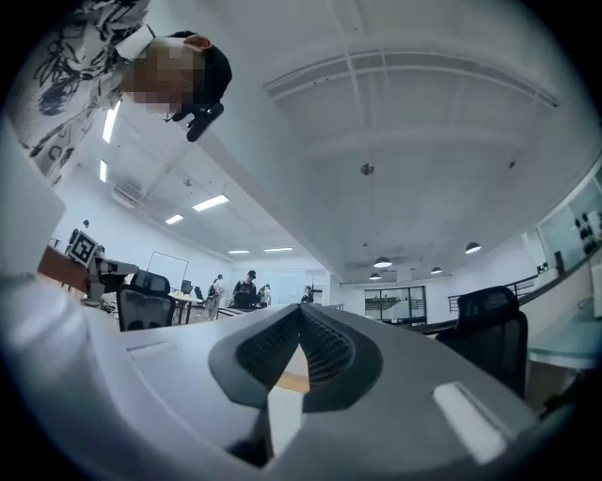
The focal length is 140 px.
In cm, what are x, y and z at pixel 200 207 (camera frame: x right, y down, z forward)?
(-233.7, -63.5, 286.2)

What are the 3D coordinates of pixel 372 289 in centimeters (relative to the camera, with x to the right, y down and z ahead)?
(326.7, 257.8, 597.2)

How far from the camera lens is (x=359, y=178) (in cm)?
278.5

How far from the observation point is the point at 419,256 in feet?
17.50

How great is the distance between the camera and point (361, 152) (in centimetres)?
229.0

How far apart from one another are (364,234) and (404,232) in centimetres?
144.8

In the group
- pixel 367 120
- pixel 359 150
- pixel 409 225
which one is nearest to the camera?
pixel 367 120

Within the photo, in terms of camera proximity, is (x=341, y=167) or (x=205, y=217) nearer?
(x=341, y=167)

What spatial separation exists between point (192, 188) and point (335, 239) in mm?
4626

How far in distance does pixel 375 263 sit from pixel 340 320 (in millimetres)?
4299

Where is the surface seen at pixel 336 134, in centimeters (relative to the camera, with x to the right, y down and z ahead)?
(58.3, -168.7, 207.8)

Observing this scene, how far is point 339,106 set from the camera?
165.9 centimetres

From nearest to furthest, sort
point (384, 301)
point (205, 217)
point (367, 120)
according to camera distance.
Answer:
point (367, 120)
point (205, 217)
point (384, 301)

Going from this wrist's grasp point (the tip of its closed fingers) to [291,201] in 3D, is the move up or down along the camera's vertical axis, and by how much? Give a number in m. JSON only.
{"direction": "up", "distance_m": 0.519}

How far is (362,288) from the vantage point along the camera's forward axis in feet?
20.02

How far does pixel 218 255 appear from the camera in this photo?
5938 mm

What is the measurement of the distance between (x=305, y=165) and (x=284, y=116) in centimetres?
94.4

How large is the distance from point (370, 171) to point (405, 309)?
21.111 feet

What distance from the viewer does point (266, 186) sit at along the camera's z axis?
4.773 feet

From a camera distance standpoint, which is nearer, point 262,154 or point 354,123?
point 262,154

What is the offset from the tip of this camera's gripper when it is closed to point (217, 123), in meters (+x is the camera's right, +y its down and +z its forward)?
(-0.653, -0.928, 0.744)

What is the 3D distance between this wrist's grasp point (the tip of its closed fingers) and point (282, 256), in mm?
5977

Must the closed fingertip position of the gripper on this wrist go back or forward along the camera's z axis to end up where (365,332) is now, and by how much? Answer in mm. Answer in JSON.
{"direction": "back", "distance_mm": 44}

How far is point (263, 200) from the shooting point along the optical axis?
61.65 inches

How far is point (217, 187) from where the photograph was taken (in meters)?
3.38

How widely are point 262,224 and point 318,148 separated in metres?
3.36

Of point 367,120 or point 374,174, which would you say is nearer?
point 367,120
